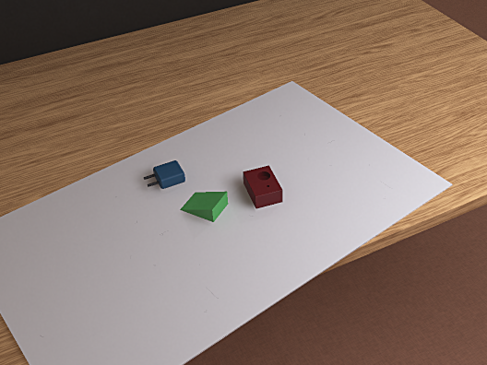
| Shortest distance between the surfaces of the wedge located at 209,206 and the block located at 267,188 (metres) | 0.04 |
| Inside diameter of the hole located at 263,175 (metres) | 0.02 |
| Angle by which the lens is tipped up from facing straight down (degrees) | 48 |
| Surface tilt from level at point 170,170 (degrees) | 0 |
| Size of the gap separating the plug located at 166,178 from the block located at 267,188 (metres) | 0.09 |
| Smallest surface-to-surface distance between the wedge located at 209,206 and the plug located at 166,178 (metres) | 0.03 |
